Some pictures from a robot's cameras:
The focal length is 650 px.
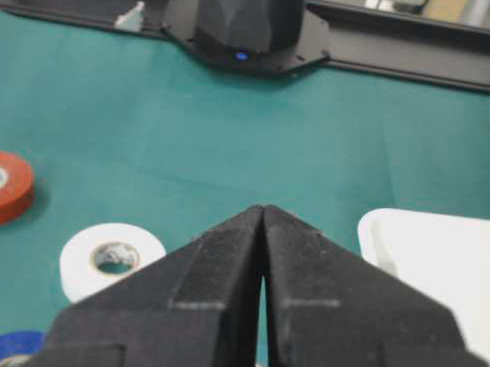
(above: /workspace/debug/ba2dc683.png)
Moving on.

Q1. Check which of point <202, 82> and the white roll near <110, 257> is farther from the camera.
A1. point <202, 82>

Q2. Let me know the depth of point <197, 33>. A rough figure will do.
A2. That's 0.76 metres.

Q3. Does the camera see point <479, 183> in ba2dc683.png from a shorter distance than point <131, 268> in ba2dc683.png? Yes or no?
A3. No.

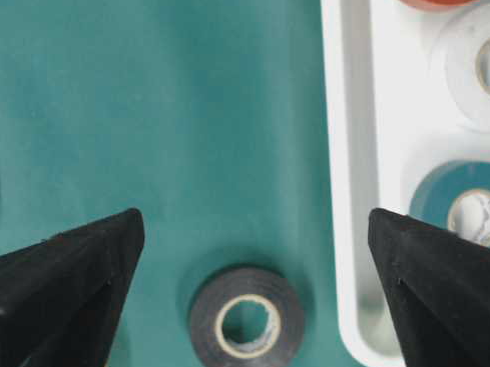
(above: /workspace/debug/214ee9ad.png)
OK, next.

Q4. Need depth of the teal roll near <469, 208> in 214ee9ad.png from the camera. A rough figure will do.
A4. Maybe 0.40 metres.

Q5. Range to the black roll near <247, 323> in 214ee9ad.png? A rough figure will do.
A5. Estimated at 0.38 metres.

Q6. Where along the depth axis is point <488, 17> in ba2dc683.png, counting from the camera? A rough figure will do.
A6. The depth is 3.12 metres.

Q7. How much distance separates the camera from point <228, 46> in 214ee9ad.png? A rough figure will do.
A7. About 0.37 metres from the camera.

